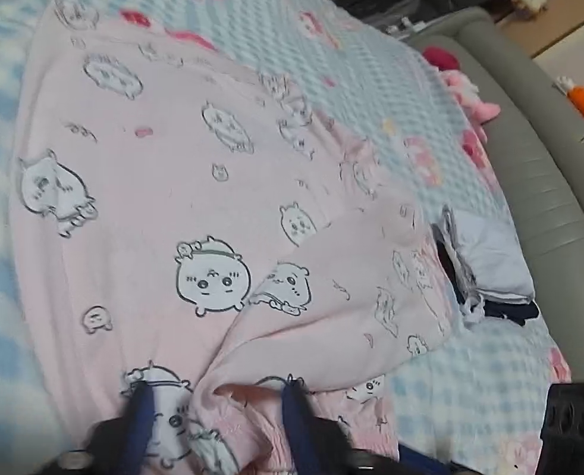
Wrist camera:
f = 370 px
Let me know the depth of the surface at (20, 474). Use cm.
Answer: 6.7
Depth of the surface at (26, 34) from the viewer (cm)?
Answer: 15.3
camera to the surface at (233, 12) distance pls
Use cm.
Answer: 43.3
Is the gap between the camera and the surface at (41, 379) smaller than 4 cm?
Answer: no
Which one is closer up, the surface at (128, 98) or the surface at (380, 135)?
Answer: surface at (128, 98)
